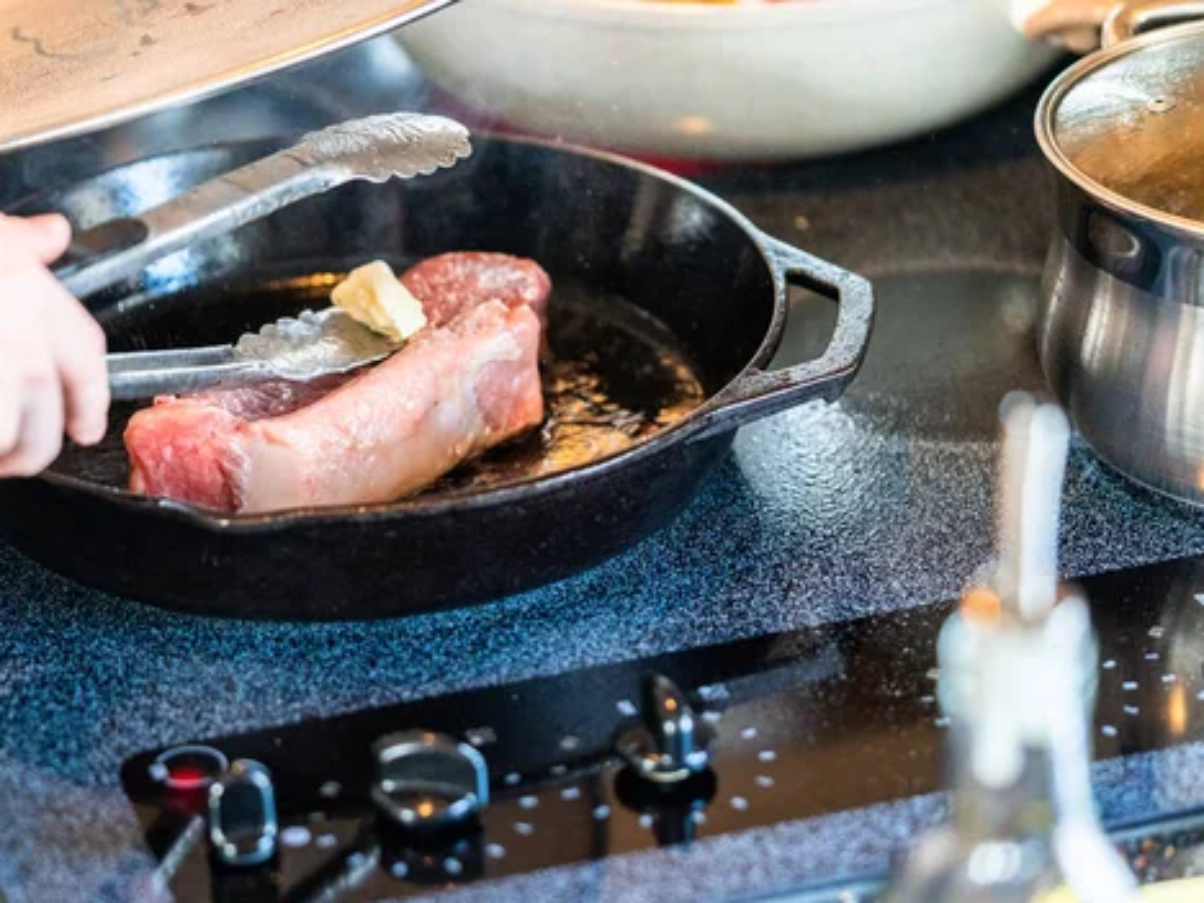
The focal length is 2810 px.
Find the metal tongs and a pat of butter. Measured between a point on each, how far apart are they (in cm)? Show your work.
Metal tongs: pixel (235, 212), depth ≈ 109.7 cm
Pat of butter: pixel (379, 302), depth ≈ 108.7 cm
Offset in the image plane ≈ 6.7 cm
Depth offset = 109.7 - 108.7 = 1.0 cm
Total distance = √(offset in the image plane² + depth offset²) = √(6.7² + 1.0²) = 6.8 cm
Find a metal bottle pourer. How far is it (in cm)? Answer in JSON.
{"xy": [1022, 605], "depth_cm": 75.0}
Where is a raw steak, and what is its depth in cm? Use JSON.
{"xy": [366, 410], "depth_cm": 103.2}
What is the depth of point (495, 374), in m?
1.06
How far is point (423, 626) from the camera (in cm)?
99.4
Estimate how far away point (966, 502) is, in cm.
105.0
